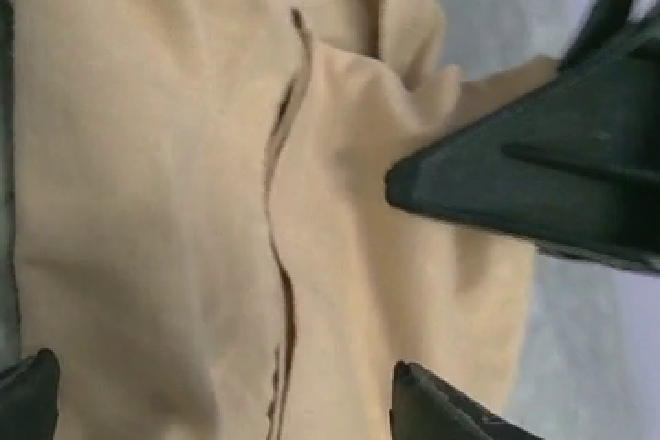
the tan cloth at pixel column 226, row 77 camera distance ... 18 cm
